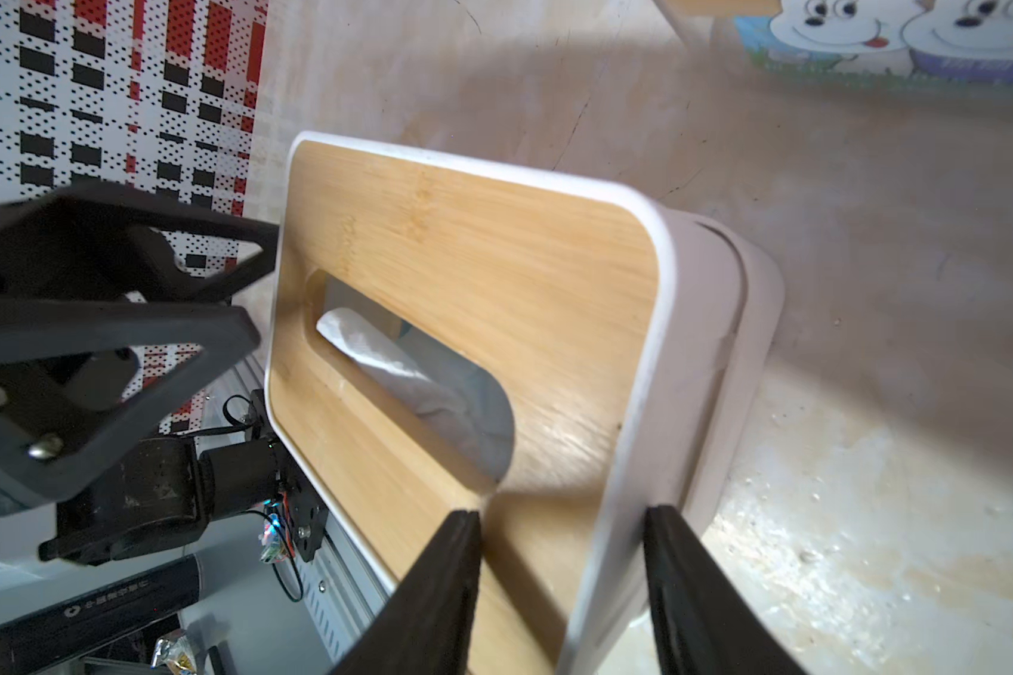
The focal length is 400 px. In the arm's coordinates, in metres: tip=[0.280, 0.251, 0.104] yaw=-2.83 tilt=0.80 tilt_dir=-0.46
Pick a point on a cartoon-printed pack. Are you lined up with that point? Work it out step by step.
Cartoon-printed pack: pixel (1009, 22)
Where the gripper would land if lowered straight down: (560, 539)
Offset right in the image ≈ 0.088 m
Offset up in the image ≈ 0.110 m
Image right, in the arm's axes = (cos(yaw), sin(yaw)) = (cos(-2.83), sin(-2.83)) = (-0.952, -0.307)
Image up, in the arm's axes = (-sin(yaw), cos(yaw)) = (0.307, -0.952)
Move = offset right * image right + offset up * image up = 0.088 * (-0.952, -0.307) + 0.110 * (0.307, -0.952) = (-0.050, -0.132) m
Target = tip + move = (0.280, 0.251) + (-0.050, -0.132) = (0.230, 0.119) m
Distance to move = sqrt((-0.050)^2 + (-0.132)^2) = 0.141 m
Lined up (within 0.02 m)? 0.141 >= 0.02, so no
